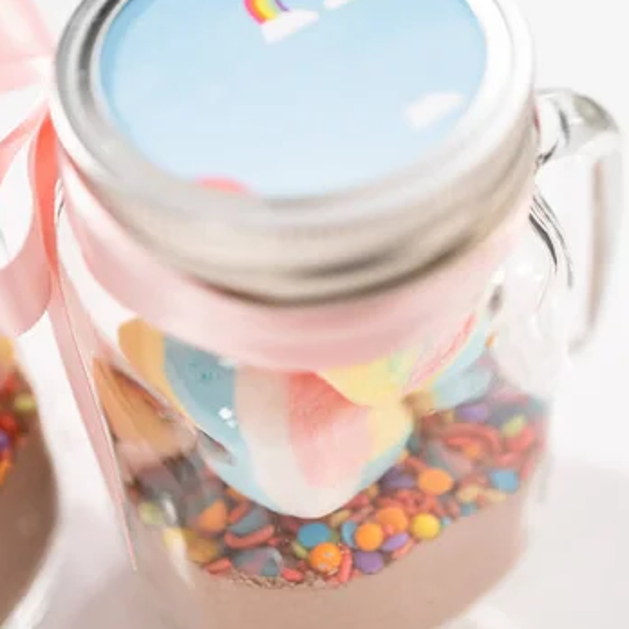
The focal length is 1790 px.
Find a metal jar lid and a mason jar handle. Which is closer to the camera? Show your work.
Metal jar lid: at (299, 103), depth ~ 27.5 cm
Mason jar handle: at (604, 165), depth ~ 31.8 cm
Comparison: 27.5 < 31.8
Closer to the camera: metal jar lid
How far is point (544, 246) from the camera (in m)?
0.332
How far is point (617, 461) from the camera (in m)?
0.380
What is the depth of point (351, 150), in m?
0.268
